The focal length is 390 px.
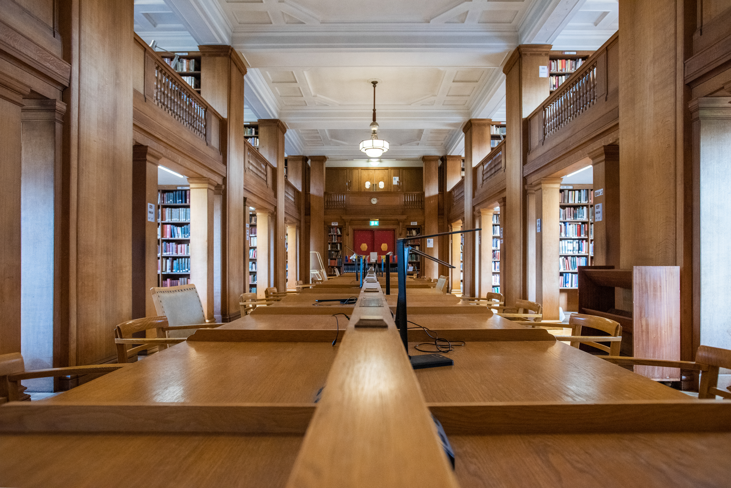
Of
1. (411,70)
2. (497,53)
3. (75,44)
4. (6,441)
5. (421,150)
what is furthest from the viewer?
(421,150)

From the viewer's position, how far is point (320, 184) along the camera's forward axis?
13.4m

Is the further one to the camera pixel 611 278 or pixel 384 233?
pixel 384 233

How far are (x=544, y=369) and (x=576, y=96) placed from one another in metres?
4.91

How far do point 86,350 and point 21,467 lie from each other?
118 inches

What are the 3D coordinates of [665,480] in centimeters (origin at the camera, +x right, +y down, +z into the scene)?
(54, 42, 70)

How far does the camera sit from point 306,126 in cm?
1030

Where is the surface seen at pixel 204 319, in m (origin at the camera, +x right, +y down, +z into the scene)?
(-1.40, 0.66, 3.43)

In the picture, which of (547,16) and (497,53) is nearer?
(547,16)

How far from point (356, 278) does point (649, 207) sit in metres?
4.45

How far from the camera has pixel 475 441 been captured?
34.0 inches

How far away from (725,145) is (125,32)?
538 centimetres

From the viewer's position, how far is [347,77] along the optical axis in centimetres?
823

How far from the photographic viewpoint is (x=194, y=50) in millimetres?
7230

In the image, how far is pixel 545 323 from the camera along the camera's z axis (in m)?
2.80

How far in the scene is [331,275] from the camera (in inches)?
541

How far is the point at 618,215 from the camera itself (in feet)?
15.1

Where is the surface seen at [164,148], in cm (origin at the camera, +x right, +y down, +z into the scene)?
(-246, -117, 483)

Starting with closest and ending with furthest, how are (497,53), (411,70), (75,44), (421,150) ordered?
(75,44)
(497,53)
(411,70)
(421,150)

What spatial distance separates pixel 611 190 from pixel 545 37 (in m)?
3.04

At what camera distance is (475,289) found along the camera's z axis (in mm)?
10047

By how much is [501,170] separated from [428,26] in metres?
2.97

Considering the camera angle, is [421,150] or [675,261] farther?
[421,150]
